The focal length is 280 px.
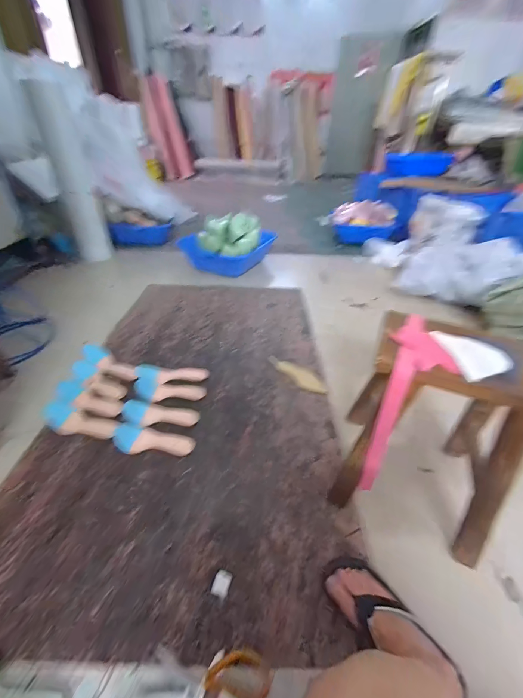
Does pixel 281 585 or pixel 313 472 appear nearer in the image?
pixel 281 585

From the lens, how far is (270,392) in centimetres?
101.6

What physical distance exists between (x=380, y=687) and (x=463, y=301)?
167.5 cm

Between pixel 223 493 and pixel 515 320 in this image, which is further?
pixel 515 320

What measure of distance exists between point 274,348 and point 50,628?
3.240ft

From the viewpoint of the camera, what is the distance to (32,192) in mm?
1716

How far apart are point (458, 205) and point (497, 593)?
2.095 metres

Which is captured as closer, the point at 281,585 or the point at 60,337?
the point at 281,585

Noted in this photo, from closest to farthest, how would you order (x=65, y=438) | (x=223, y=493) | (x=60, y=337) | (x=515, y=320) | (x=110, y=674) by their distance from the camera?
(x=110, y=674) < (x=223, y=493) < (x=65, y=438) < (x=515, y=320) < (x=60, y=337)

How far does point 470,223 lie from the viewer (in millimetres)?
1797

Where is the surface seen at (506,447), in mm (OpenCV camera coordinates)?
(449, 182, 522)

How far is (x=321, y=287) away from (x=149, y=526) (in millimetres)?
1745

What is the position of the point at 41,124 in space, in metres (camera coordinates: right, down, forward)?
(-1.350, -1.377, 1.743)

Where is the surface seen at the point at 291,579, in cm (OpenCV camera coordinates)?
(6.3, 48.3, 59.6)

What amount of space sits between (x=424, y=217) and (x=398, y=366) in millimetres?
1957

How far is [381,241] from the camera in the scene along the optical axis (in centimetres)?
211.1

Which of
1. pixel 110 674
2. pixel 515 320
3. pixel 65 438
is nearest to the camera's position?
pixel 110 674

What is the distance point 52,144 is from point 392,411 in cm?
247.8

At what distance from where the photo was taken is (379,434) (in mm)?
564

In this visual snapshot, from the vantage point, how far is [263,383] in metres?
1.042

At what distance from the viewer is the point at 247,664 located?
0.494 m

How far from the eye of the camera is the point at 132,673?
1.612ft

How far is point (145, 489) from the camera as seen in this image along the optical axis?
73.6cm
